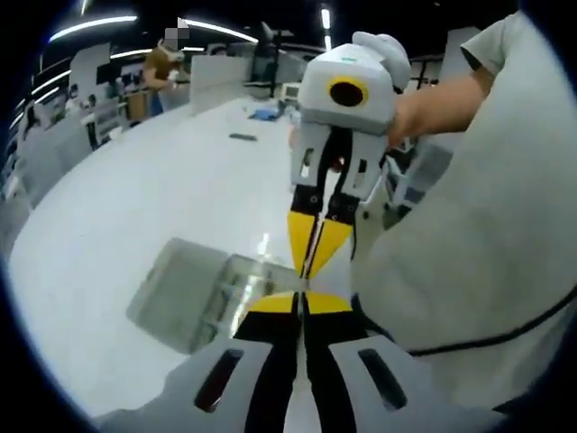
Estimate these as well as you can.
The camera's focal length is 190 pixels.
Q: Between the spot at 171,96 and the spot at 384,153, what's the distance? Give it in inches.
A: A straight line from the spot at 171,96 to the spot at 384,153 would be 60.6 in long.
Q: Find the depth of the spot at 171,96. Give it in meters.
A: The estimated depth of the spot at 171,96 from the camera is 1.003 m.
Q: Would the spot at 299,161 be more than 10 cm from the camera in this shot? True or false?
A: true
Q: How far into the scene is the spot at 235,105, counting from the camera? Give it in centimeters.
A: The distance from the camera to the spot at 235,105 is 115.1 cm.
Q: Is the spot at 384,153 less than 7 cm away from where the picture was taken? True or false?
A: false
